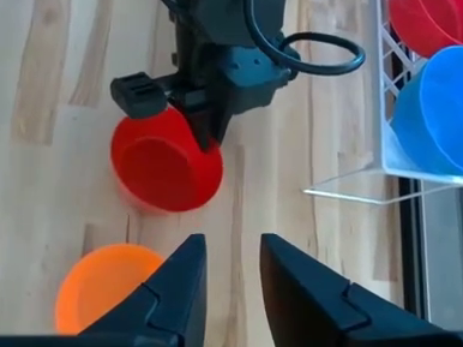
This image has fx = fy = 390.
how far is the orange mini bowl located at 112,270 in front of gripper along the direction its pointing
25.2 centimeters
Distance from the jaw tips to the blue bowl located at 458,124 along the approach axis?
28.4 centimeters
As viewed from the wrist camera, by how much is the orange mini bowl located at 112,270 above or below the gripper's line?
16.4 centimeters down
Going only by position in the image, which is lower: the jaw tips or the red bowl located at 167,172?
the jaw tips
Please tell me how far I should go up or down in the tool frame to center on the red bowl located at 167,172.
7.9 centimeters down
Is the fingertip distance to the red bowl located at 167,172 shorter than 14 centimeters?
no
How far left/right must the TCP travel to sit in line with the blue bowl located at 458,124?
23.9 centimeters right
